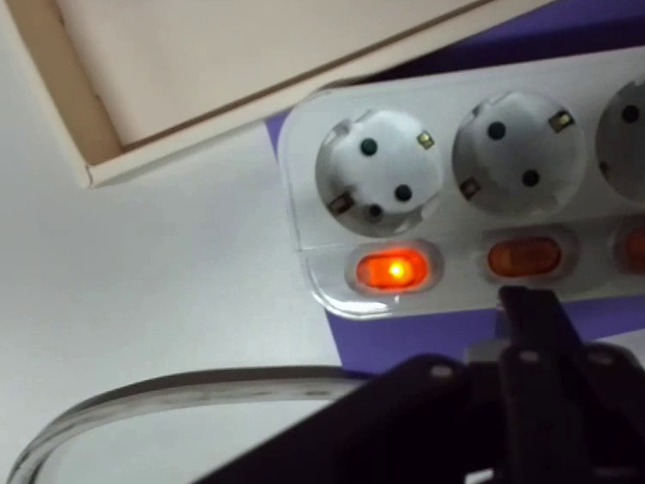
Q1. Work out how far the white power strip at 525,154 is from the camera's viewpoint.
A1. About 19.3cm from the camera.

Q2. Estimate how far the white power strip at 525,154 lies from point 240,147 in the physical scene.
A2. About 10.6cm, straight-line.

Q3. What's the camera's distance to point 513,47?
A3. Looks like 20.7cm.

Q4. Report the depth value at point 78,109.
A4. Looks like 23.7cm.

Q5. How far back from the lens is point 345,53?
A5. Point 345,53 sits about 22.4cm away.

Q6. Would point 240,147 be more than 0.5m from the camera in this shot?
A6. No.

